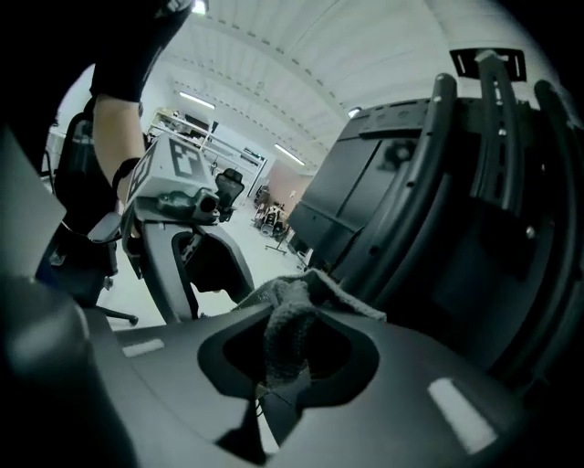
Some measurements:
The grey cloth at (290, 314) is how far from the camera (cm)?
~7.9 cm
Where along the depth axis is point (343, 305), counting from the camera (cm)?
~9.2 cm
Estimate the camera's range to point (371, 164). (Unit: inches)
~14.1 in
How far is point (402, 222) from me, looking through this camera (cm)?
~14.0 cm
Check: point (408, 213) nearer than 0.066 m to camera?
No
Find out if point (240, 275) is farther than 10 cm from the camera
Yes
